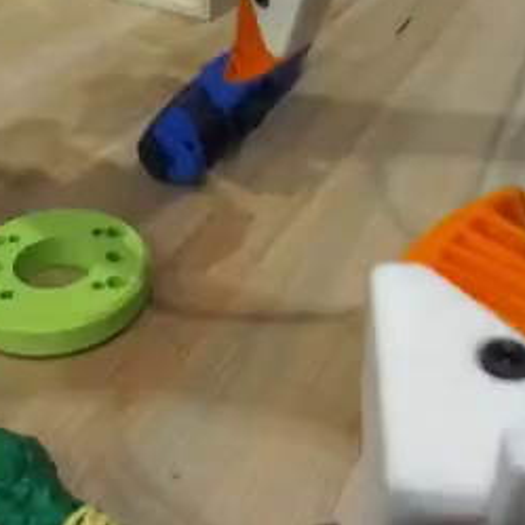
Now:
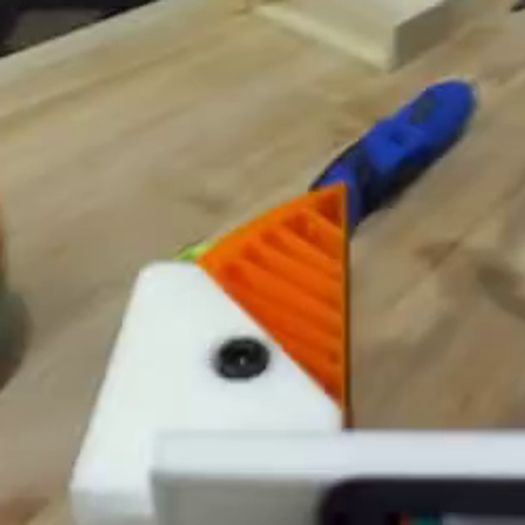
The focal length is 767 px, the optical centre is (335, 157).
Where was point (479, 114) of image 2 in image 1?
[316, 50]
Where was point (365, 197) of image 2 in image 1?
[208, 145]
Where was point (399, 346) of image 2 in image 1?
[279, 295]
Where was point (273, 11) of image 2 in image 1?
out of view
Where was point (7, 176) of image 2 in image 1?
out of view
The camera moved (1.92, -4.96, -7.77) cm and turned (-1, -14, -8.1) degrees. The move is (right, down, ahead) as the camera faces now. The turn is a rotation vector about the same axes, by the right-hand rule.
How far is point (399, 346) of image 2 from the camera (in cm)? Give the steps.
Match in image 1: (279, 295)
Lens distortion: small
Without the rotation = (279, 295) rotated by (1, 14, 8.1) degrees = (449, 286)
Disparity in y = 286 − 346 = -60 px
Pixels from centre = 286 − 157 = 129 px
Depth = (focal length × move down − pixels from centre × move ahead) / disparity = (767 × (-4.96) − 129 × (-7.77)) / (-60) = (-3804.32 − (-1002.33)) / (-60) = -2801.99 / (-60) = 46.7 cm
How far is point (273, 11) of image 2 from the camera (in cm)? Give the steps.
Match in image 1: out of view, so can't triangulate
Depth by eye ≈ 82.2 cm
